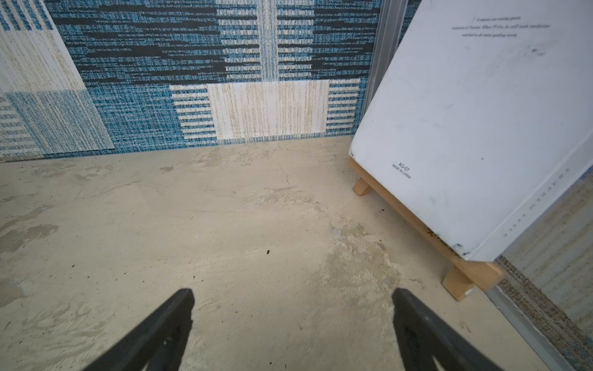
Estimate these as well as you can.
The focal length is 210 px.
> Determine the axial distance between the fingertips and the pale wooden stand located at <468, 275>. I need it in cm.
6.5 cm
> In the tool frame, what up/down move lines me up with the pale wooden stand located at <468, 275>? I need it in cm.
down: 5.6 cm
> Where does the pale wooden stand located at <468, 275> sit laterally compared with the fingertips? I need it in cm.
right: 14.8 cm
